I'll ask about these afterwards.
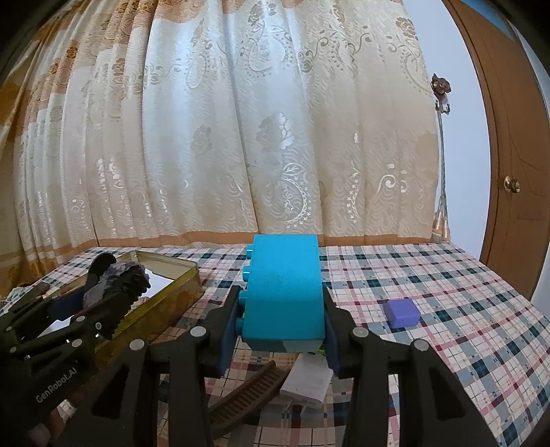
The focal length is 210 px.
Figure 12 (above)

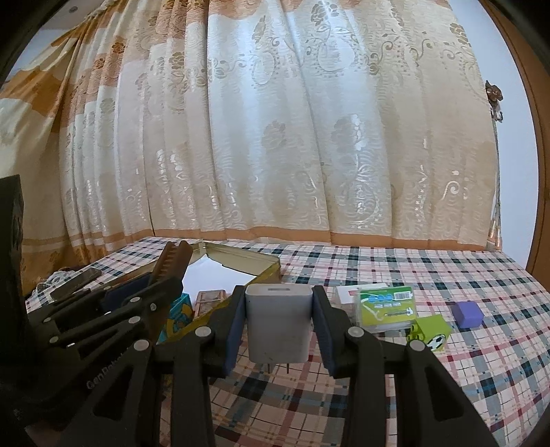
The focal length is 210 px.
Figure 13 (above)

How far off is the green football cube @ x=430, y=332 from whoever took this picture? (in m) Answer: About 0.160 m.
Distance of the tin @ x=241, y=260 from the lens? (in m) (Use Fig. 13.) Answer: About 0.382 m.
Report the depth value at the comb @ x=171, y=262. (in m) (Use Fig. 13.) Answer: About 0.158 m.
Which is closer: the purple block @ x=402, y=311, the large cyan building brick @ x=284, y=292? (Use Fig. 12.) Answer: The large cyan building brick.
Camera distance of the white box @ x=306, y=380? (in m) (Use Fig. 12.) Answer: About 0.148 m.
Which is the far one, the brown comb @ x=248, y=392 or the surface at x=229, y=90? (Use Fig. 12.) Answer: The surface at x=229, y=90.
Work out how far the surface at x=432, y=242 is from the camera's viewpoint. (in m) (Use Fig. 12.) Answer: About 0.460 m.
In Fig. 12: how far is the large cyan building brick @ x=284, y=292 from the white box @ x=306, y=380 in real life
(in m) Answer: About 0.107 m.
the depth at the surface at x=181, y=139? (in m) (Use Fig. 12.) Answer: About 0.453 m.
